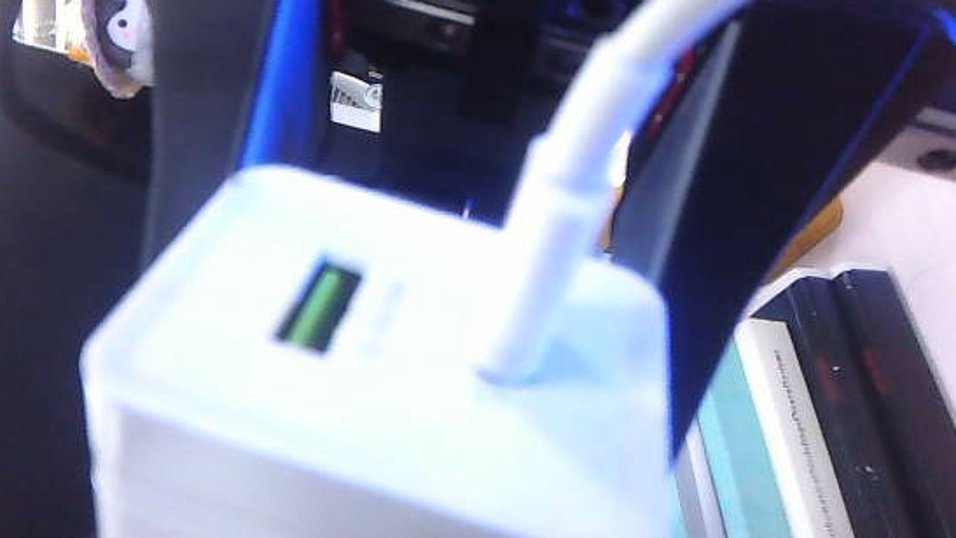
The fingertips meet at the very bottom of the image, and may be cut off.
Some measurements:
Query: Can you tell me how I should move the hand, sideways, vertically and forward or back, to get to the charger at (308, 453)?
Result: 1 mm to the left; 36 mm up; 24 mm back
